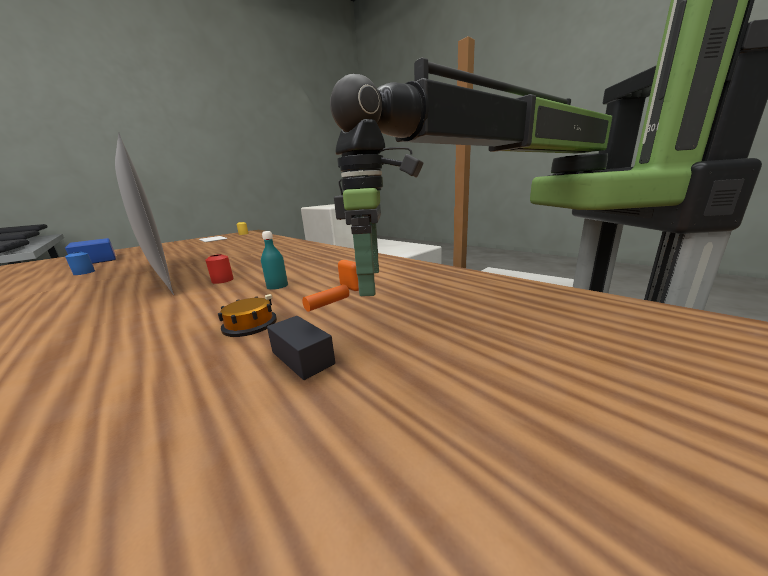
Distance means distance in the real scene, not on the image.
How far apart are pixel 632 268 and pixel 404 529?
4161mm

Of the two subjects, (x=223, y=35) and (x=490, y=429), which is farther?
(x=223, y=35)

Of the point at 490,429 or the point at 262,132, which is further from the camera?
the point at 262,132

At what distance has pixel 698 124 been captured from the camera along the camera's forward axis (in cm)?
63.9

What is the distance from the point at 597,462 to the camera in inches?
11.15

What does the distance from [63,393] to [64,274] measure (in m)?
1.225

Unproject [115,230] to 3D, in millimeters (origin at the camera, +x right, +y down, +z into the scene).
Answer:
(-3588, -768, 3753)

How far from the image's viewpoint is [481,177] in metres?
4.462

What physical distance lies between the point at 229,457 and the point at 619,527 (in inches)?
14.80

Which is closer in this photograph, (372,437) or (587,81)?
(372,437)

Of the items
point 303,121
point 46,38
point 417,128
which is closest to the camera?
point 417,128

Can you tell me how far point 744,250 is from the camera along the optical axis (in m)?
2.762

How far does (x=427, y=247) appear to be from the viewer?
215.9 cm

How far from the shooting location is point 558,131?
66.0cm

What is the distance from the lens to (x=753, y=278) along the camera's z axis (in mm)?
2736

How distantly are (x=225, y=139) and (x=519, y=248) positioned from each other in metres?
4.877

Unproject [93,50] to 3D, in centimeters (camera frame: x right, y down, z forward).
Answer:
(-342.7, -280.2, 331.3)

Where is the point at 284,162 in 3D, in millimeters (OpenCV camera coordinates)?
(-1795, -2265, 5067)

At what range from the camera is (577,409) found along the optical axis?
34.9 cm

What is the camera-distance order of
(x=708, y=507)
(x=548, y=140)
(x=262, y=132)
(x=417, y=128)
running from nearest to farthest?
(x=708, y=507)
(x=417, y=128)
(x=548, y=140)
(x=262, y=132)

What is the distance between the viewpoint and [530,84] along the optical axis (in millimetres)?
3660

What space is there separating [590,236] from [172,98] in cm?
523.1

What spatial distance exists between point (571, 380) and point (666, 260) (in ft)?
2.214
